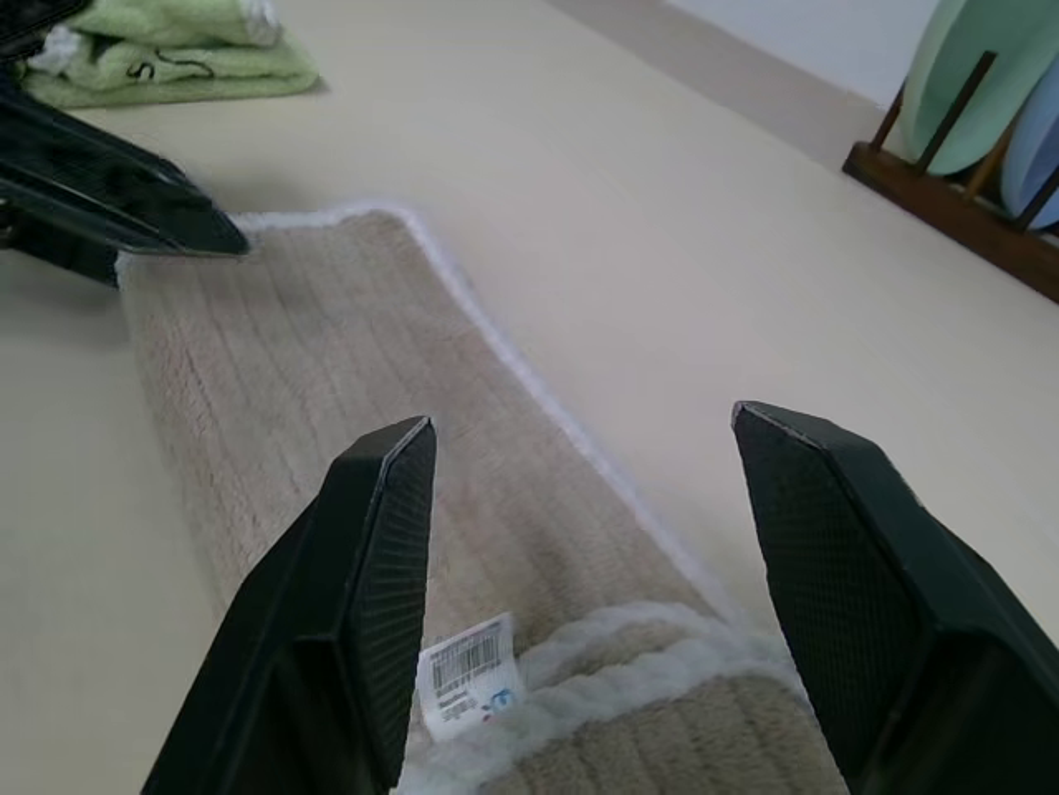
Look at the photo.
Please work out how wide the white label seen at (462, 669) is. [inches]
0.9 in

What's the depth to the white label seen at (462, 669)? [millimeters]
148 mm

